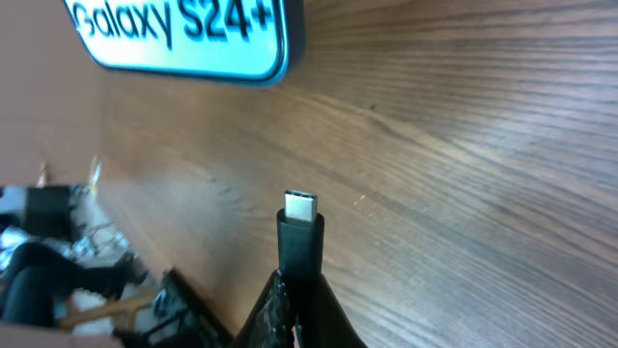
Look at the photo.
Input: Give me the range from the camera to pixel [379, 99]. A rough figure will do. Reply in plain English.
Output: About 31 cm.
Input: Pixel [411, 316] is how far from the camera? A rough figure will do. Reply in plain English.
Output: The camera is 29 cm from pixel [411, 316].
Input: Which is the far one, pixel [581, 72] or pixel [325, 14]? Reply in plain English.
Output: It's pixel [325, 14].
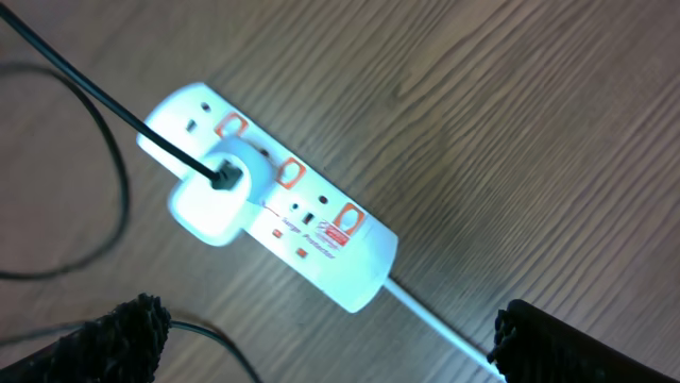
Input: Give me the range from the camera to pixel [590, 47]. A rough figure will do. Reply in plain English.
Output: About 27 cm.
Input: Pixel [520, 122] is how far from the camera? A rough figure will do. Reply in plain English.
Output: The camera is 27 cm from pixel [520, 122].
